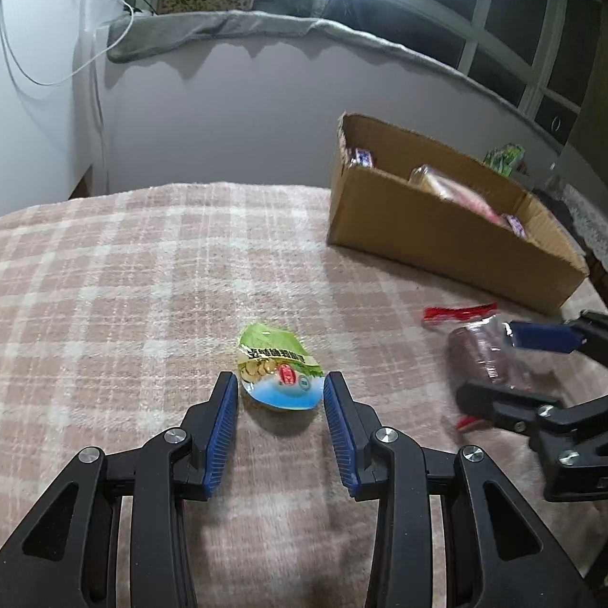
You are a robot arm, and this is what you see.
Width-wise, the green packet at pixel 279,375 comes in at 3.7 cm.
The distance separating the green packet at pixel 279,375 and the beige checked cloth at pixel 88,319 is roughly 11.2 cm.
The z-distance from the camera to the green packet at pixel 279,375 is 11.7 cm.
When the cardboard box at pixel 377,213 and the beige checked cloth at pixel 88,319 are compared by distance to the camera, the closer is the beige checked cloth.
